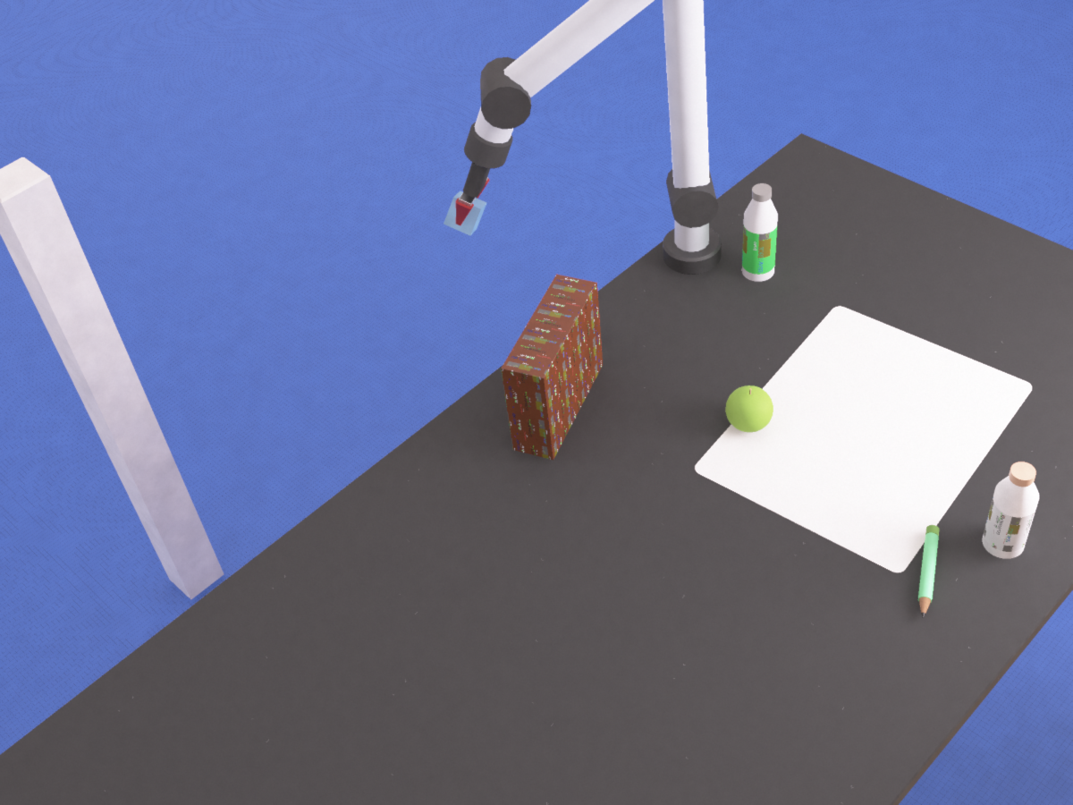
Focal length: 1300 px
Between the block at (470, 217) and the surface at (717, 182), what's closest to the camera?
A) the block at (470, 217)
B) the surface at (717, 182)
-> A
Am I right that the surface at (748, 167) is closer to the camera than the surface at (679, 239), or not?
A) No
B) Yes
-> A
Can you tell if the surface at (435, 605) is more than 99 centimetres away from the camera?
A) No
B) Yes
-> B
Depth to the box at (553, 366), please.
A) 83 centimetres
B) 179 centimetres
C) 384 centimetres
-> B
The bottle at (759, 235) — depth?
A) 64 centimetres
B) 205 centimetres
C) 365 centimetres
D) 115 centimetres
-> B
